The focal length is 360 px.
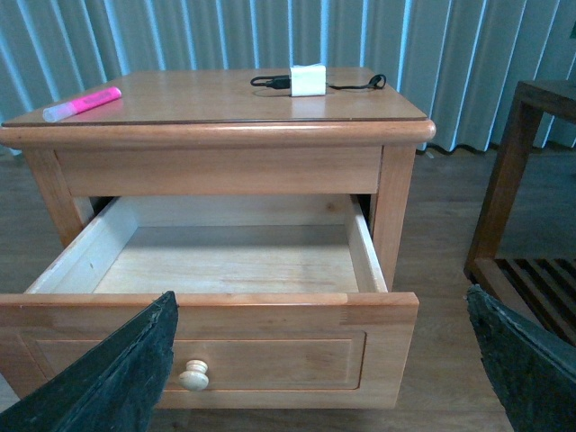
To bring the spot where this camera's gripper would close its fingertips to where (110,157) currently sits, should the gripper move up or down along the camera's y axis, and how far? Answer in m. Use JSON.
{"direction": "up", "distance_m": 0.094}

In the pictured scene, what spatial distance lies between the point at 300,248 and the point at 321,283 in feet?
0.256

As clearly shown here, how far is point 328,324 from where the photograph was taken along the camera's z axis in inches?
11.14

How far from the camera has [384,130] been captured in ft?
1.227

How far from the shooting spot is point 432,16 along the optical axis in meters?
1.359

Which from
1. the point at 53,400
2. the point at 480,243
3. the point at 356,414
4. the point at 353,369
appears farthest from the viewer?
the point at 480,243

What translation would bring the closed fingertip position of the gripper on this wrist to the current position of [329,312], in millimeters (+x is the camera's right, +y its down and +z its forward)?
(24, 49, 176)

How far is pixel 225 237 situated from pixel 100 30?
139.2cm

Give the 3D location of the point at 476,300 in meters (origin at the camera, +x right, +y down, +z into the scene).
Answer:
(0.051, 0.022, 0.096)

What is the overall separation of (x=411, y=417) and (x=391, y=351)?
38.8 cm

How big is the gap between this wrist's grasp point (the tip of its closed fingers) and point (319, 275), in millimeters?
364

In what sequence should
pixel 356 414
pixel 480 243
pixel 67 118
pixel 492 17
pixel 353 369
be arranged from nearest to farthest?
pixel 353 369 < pixel 67 118 < pixel 356 414 < pixel 480 243 < pixel 492 17

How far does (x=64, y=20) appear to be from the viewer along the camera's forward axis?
1439mm

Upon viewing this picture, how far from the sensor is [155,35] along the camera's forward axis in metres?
1.457

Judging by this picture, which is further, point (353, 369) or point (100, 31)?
point (100, 31)

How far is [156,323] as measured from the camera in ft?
0.275

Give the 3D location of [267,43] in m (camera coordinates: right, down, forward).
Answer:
(-0.087, -0.732, 1.474)

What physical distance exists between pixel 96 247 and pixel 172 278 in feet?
0.333

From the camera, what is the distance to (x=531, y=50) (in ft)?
4.525

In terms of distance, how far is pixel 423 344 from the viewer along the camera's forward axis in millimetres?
721

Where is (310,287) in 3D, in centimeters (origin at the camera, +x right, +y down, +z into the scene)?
(2.6, 8.3, 44.2)

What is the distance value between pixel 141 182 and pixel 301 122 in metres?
0.200

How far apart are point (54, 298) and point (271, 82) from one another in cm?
34.8

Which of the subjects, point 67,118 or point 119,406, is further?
point 67,118

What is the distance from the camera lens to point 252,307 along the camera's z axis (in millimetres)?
274

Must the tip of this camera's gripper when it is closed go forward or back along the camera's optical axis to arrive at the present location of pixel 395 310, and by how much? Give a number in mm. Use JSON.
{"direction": "forward", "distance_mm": 174}

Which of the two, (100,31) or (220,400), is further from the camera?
(100,31)
